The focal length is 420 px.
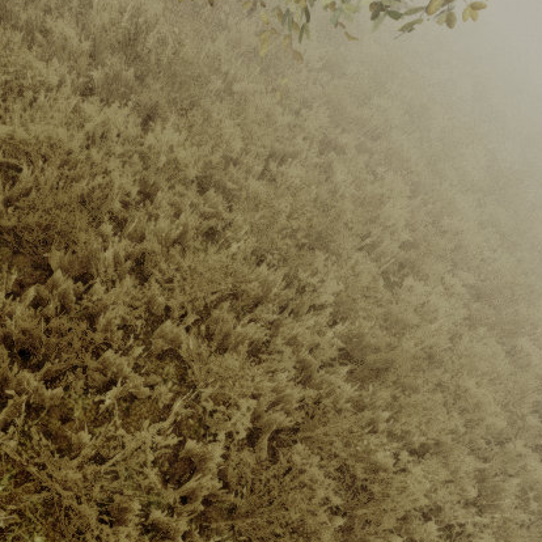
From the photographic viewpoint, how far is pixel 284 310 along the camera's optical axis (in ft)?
13.4

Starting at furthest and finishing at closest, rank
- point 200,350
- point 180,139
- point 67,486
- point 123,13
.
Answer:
point 123,13, point 180,139, point 200,350, point 67,486

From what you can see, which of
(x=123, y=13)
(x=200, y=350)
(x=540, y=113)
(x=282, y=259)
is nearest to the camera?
(x=200, y=350)

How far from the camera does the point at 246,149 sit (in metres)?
5.26

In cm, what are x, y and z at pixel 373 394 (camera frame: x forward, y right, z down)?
(387, 93, 116)

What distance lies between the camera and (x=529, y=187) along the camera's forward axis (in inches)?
472

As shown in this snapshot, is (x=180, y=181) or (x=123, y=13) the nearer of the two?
(x=180, y=181)

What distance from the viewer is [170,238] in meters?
3.79

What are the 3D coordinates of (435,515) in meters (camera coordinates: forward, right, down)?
(3.73, 1.48, 2.22)

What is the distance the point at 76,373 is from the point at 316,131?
4993 mm

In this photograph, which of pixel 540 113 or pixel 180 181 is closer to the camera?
pixel 180 181

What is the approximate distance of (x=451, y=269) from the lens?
672 cm

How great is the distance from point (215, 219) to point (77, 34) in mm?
2686

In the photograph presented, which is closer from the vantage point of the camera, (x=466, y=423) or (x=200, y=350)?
(x=200, y=350)

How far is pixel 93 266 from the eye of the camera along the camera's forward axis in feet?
10.1

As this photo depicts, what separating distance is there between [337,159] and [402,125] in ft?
7.97

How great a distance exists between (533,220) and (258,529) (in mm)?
9018

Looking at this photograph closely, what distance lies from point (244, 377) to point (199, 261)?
1.11 m

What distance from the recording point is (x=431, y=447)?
4.10m

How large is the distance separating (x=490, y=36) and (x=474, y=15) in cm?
2597

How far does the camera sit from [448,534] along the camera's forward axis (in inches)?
149

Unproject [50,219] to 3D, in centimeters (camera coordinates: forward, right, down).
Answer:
(294, -161, -37)

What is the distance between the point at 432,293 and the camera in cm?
561
